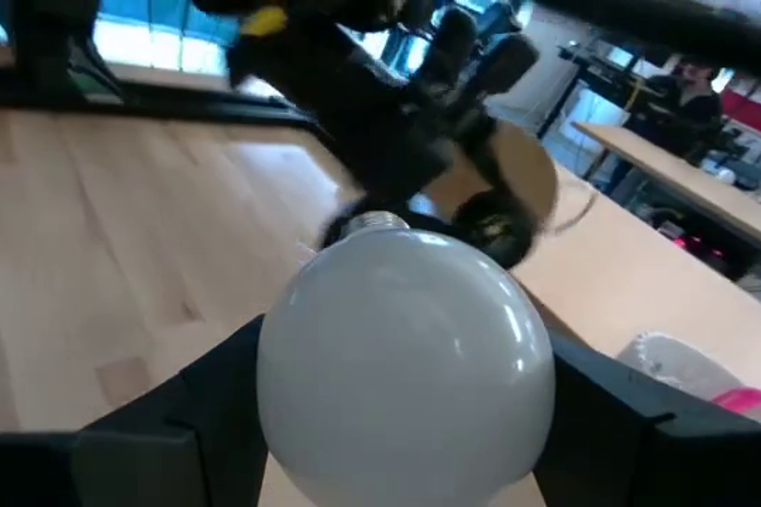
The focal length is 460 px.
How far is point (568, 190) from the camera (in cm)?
111.7
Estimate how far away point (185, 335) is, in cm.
35.2
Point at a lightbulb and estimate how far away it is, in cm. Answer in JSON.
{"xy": [405, 368], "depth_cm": 7.2}
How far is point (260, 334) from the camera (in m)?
0.087
